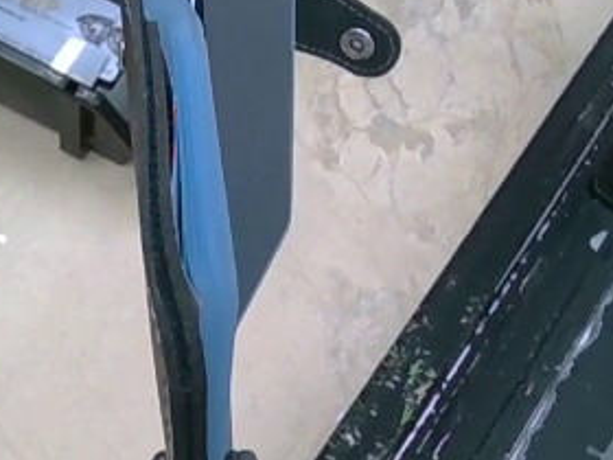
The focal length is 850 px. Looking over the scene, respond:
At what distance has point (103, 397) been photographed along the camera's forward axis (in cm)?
48.5

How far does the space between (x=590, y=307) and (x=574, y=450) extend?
0.323ft

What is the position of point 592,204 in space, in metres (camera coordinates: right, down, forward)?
(0.200, -0.016, 0.614)

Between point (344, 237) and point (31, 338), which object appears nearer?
point (31, 338)

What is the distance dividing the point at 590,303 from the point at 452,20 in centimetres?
22.6

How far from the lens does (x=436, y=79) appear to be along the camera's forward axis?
62.3cm

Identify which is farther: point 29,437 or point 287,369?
point 287,369

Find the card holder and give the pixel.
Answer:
(244, 84)

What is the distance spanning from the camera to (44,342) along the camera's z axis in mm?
488

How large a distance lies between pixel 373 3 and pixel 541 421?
0.314 meters

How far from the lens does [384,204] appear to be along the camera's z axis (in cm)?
57.6

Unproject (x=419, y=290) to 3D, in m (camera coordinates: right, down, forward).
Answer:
(0.073, 0.040, 0.561)

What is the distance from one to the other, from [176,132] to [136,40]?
0.018m

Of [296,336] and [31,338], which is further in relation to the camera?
[296,336]

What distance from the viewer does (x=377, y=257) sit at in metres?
0.561

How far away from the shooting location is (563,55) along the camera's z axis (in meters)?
0.659

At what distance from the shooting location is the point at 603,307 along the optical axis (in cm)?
58.1

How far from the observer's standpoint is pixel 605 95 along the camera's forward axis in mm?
652
